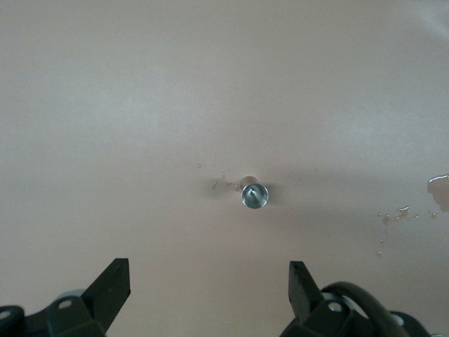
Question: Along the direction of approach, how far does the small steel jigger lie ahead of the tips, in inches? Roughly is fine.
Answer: 13

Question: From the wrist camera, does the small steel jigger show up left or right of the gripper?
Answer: right

